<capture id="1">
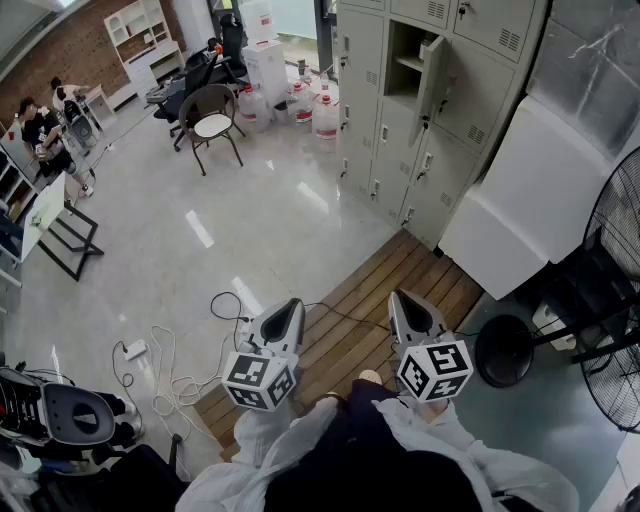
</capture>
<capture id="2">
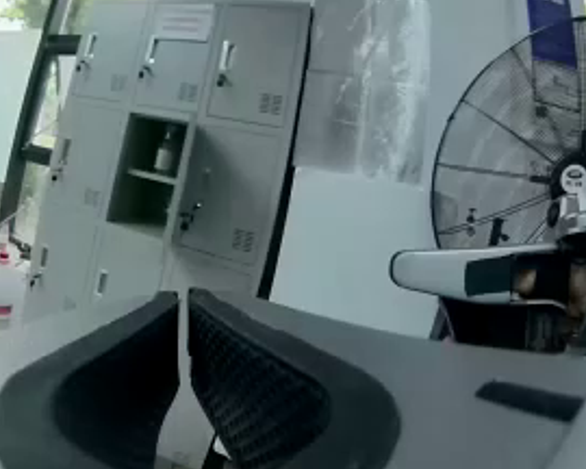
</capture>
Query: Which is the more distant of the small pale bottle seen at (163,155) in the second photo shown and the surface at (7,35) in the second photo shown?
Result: surface at (7,35) in the second photo shown
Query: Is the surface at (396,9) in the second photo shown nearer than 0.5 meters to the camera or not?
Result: No
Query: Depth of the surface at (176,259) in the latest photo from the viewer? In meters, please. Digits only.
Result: 1.080
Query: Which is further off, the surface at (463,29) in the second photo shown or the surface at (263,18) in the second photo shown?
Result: surface at (463,29) in the second photo shown
